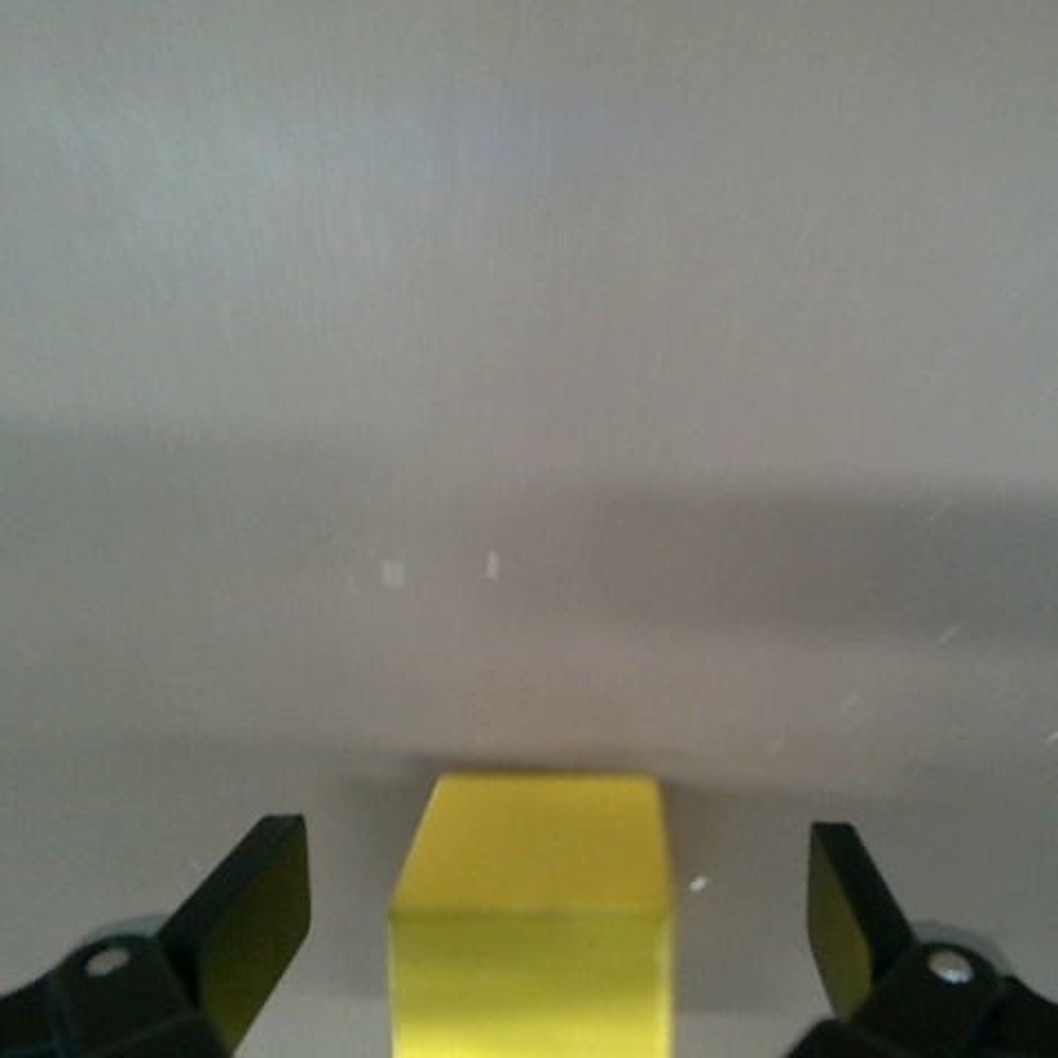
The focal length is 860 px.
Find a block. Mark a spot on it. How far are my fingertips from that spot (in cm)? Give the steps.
Where the fingertips would meet: at (566, 843), depth ~ 16.4 cm
Block: at (532, 902), depth ~ 14.9 cm
Ahead = object depth - fingertip depth = 14.9 - 16.4 = -1.5 cm
Right of the fingertips ~ -0.5 cm
Down from the fingertips ~ 0.5 cm
Distance = sqrt(ahead**2 + right**2 + down**2) = sqrt((-1.5)**2 + (-0.5)**2 + 0.5**2) = 1.7 cm
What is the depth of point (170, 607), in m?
0.185
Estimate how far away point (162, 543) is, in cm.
18.2
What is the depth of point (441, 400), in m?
0.175
